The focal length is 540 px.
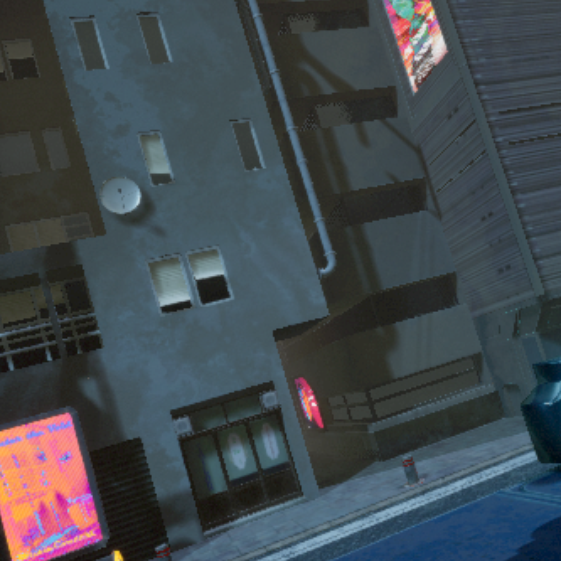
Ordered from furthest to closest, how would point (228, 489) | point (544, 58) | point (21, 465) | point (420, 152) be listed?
point (420, 152) > point (544, 58) > point (228, 489) > point (21, 465)

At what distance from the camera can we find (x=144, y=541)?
10933mm

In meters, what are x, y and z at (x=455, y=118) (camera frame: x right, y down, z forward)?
(4.70, -4.22, 14.65)

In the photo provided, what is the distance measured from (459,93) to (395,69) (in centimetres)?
327

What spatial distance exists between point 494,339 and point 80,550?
11464 mm

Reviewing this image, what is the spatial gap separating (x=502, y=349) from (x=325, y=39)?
413 inches

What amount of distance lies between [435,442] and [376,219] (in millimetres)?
6710

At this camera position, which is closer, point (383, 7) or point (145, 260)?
point (145, 260)

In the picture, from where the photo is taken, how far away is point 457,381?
1549 cm

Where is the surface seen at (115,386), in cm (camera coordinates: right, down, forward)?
(-351, 232, 1157)

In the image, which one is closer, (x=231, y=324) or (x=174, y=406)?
(x=174, y=406)

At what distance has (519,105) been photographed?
14.1 m

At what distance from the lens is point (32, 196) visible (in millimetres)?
16821

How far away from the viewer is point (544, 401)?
195cm

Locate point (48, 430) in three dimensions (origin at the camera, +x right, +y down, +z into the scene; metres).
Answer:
(-4.74, 3.12, 11.07)

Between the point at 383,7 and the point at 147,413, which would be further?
the point at 383,7

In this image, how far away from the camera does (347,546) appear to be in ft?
26.2

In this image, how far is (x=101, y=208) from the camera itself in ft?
41.2

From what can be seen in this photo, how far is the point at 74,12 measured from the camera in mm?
13673

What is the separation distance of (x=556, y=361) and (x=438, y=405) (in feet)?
44.3

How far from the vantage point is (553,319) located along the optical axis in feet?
43.7

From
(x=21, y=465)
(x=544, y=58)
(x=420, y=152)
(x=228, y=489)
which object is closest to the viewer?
(x=21, y=465)

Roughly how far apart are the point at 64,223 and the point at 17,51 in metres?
5.64
